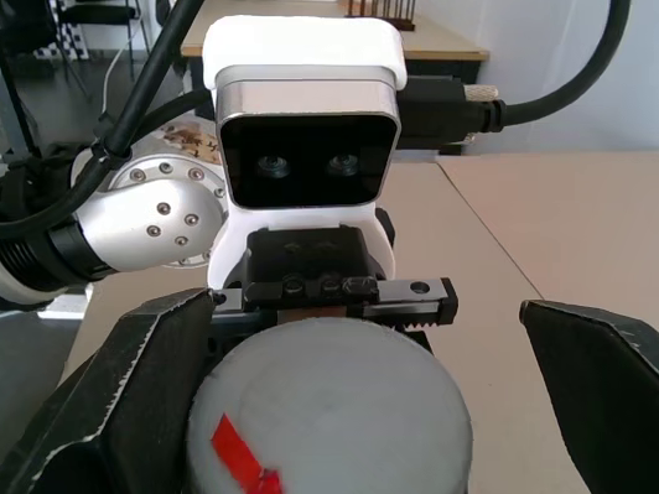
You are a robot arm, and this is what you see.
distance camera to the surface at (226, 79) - 10.3cm
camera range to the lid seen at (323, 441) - 7.2cm
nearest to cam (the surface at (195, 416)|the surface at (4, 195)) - The surface at (195, 416)
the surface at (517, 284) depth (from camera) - 43.4cm
